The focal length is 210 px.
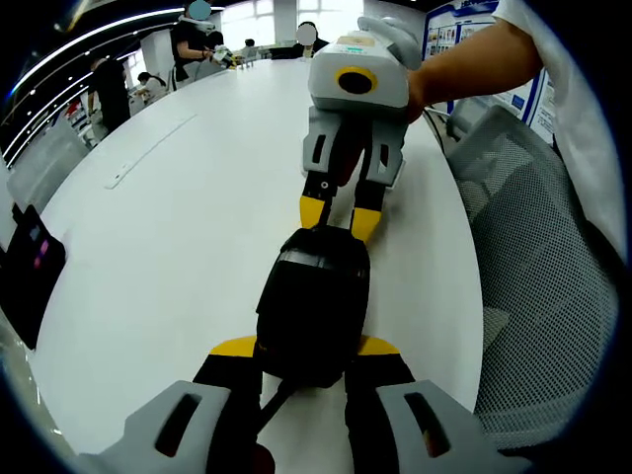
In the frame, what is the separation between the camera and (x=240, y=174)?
25.4cm

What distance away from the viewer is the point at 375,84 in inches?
4.12

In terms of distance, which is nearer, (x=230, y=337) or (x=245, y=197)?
(x=230, y=337)

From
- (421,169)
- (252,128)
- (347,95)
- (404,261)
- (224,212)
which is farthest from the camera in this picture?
(252,128)

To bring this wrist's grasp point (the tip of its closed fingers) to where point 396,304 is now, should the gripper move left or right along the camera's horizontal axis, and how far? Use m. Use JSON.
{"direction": "right", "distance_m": 0.068}

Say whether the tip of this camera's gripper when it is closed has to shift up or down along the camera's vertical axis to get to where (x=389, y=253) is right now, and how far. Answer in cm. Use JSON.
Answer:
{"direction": "up", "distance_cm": 4.6}

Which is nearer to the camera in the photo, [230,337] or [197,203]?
[230,337]

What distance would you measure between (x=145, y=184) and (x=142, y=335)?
0.246 metres

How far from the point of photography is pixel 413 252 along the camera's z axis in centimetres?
18.9

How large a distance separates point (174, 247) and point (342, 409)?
216 mm

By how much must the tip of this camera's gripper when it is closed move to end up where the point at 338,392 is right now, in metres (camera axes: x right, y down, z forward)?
(0.016, 0.050, 0.004)

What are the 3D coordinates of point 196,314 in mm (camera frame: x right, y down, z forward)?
(-97, 63, 151)

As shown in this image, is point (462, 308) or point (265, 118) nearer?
point (462, 308)

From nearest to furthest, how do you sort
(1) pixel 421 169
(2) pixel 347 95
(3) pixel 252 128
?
(2) pixel 347 95, (1) pixel 421 169, (3) pixel 252 128

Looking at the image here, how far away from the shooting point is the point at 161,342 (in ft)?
0.433

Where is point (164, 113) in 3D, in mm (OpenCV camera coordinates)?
(-514, -447, 496)

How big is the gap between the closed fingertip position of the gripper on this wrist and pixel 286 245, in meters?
0.063

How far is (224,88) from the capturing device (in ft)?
1.939

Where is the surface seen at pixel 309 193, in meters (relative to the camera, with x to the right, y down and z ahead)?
(-0.001, -0.039, 0.170)

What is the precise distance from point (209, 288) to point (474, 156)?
1.405 feet

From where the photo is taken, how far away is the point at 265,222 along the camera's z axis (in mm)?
208

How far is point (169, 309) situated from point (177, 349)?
0.038m

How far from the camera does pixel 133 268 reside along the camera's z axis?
0.561 feet

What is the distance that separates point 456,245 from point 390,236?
0.085 metres

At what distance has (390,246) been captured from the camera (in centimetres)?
19.3

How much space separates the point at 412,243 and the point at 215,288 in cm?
19.2

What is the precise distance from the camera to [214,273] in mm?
174
